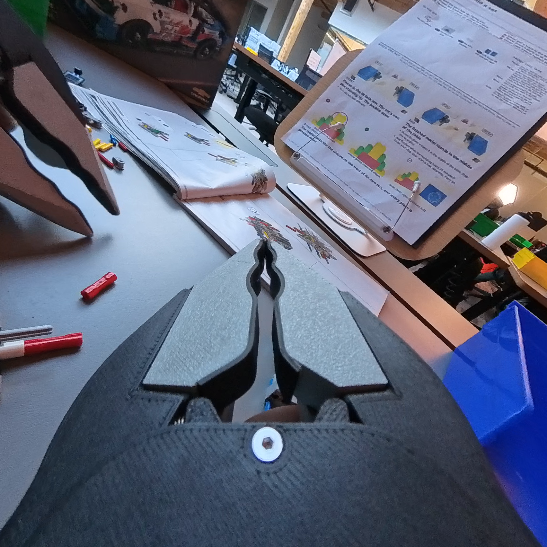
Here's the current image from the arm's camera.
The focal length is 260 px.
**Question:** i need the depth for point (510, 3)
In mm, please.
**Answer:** ~447mm

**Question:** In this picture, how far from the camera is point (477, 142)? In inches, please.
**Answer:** ~15.5in

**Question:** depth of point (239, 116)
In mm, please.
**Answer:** ~2382mm

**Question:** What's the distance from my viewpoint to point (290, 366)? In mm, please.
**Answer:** ~71mm

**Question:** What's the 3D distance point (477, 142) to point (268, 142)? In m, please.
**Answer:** ~2.274m

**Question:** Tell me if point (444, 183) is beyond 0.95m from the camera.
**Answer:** no

